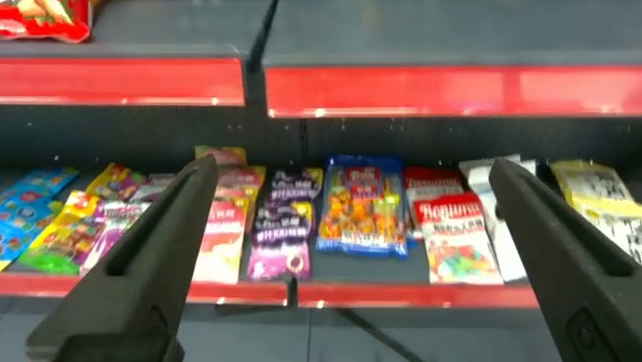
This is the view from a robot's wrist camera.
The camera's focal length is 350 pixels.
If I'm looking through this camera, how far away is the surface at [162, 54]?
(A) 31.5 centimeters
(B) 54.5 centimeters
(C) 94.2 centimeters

A

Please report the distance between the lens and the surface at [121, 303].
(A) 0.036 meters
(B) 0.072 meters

B

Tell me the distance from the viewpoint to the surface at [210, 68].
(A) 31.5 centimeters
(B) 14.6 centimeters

A

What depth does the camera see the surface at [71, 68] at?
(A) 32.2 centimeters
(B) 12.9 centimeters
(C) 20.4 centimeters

A

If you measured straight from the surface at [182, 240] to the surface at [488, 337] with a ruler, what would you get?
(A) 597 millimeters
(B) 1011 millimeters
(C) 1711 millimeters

B

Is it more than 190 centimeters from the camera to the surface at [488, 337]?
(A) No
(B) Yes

A

